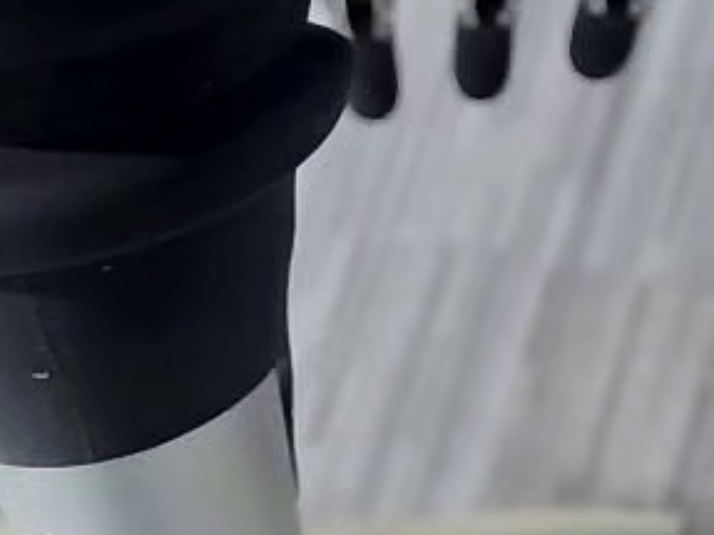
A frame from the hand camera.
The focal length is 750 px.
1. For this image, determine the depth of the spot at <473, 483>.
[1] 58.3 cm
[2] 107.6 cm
2
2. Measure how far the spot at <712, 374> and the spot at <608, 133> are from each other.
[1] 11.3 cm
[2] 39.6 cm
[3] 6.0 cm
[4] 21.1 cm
2
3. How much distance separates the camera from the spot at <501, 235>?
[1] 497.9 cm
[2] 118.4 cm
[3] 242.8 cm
2
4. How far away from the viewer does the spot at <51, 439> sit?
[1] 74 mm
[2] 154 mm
1
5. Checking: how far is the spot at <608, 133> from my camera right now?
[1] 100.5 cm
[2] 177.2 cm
1
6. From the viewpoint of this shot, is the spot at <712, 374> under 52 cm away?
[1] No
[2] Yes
1
